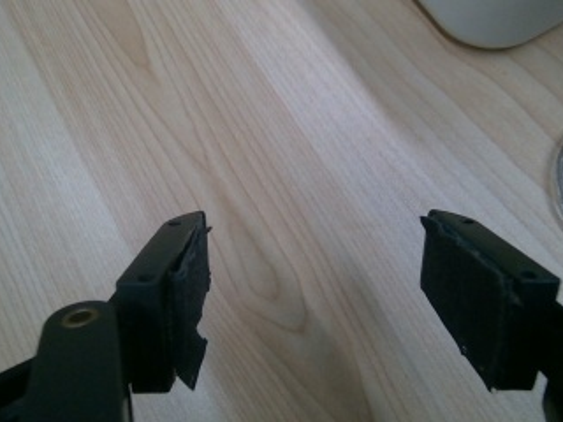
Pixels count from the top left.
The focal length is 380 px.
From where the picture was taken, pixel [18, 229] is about 137 mm away.
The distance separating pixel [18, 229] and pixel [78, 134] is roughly 41 mm.
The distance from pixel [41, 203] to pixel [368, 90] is 130 mm.
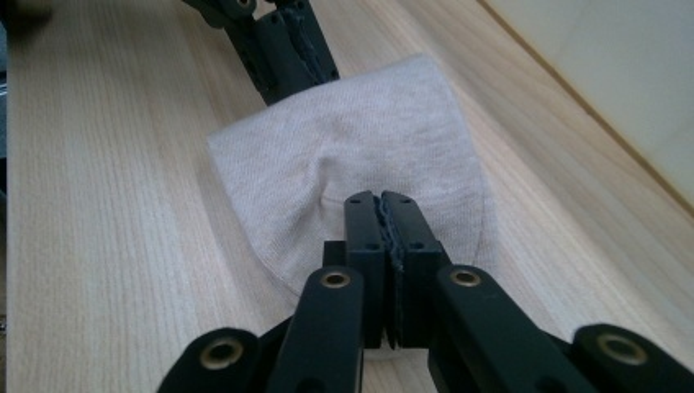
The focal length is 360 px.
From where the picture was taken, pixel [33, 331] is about 111 mm away.
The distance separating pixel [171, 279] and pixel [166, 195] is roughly 34 mm.
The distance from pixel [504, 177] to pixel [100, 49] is 202 mm.
